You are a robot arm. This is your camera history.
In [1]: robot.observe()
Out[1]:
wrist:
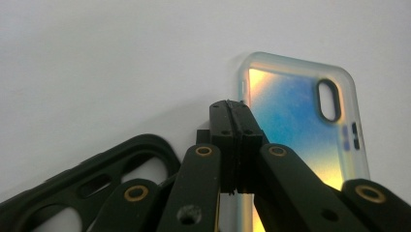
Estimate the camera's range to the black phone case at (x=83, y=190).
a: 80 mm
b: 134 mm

a

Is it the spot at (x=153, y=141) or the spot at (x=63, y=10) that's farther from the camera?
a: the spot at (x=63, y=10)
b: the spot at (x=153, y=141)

a

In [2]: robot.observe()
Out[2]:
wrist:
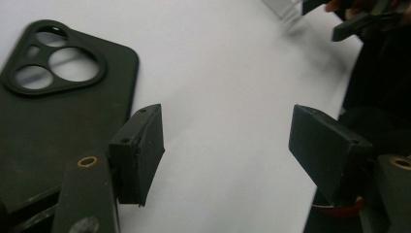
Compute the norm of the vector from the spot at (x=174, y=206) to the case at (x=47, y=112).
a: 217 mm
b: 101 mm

b

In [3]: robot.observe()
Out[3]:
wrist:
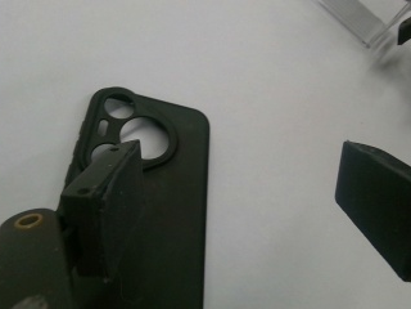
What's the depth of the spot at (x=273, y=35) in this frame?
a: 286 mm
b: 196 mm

a

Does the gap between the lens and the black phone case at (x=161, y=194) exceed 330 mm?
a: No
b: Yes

a

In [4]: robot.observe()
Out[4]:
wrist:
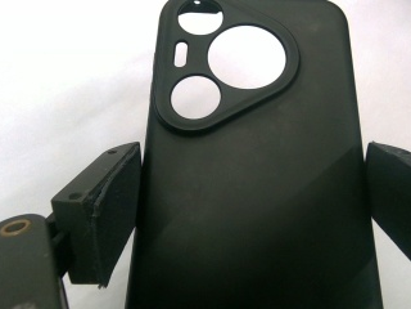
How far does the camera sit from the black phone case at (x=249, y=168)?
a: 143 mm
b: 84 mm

b

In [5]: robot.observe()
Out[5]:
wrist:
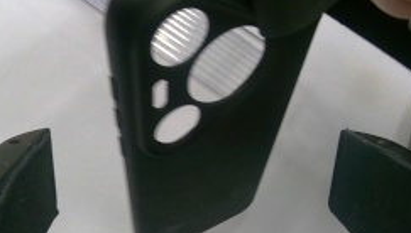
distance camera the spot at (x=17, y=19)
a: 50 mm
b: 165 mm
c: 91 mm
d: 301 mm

d

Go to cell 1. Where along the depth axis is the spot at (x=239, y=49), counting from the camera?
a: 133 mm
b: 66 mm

a

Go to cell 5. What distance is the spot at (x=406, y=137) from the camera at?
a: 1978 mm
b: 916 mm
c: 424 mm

c

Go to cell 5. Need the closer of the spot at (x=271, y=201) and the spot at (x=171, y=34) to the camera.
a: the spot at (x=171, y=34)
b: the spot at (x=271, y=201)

b

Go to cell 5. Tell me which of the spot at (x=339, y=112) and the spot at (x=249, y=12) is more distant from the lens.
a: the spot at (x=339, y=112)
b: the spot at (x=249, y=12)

a

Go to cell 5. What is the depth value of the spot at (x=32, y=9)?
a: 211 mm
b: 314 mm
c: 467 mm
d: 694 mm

b

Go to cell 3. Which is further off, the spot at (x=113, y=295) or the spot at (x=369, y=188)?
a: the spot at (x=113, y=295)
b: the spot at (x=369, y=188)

a

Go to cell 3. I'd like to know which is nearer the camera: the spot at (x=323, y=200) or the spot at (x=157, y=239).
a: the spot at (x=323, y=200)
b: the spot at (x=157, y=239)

b

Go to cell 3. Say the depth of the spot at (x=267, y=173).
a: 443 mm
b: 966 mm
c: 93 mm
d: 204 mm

d

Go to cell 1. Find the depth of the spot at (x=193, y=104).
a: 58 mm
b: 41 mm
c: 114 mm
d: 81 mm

c

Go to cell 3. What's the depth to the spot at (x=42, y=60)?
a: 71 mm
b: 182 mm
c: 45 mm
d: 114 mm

b

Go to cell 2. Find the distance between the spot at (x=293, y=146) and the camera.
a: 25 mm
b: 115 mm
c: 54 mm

b

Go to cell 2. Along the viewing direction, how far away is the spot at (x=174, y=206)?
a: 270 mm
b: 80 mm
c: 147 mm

c

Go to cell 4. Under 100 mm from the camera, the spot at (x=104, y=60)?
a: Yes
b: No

b

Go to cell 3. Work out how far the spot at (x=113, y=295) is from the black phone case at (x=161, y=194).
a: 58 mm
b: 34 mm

a

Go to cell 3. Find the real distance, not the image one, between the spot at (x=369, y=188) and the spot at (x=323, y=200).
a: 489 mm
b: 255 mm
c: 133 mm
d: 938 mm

c

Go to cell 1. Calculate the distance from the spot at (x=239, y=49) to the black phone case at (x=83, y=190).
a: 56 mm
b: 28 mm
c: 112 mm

c

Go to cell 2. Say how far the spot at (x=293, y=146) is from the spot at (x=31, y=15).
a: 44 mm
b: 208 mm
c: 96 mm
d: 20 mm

b

